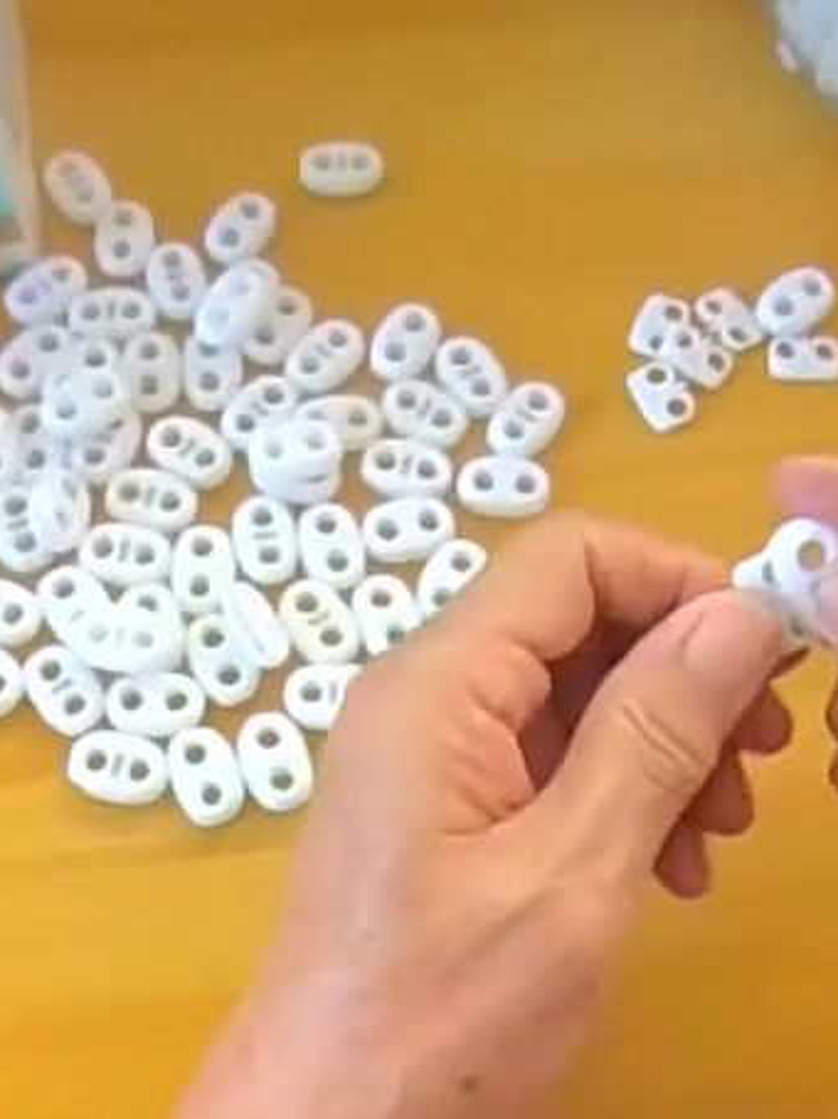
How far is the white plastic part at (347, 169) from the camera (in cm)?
41.1
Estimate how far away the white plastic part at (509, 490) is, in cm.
36.8
